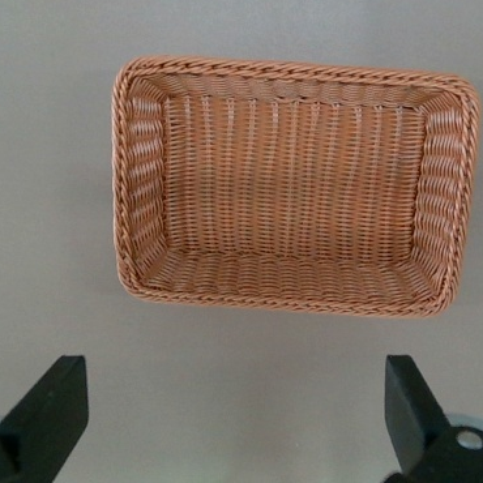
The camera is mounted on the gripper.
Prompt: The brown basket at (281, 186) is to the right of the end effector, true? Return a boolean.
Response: true

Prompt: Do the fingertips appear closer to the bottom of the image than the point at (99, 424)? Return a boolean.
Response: false

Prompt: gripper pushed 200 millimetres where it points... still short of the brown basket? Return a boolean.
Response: true

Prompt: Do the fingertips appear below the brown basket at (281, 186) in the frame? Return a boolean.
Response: true

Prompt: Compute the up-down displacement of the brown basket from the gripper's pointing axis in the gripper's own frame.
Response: up: 18 millimetres

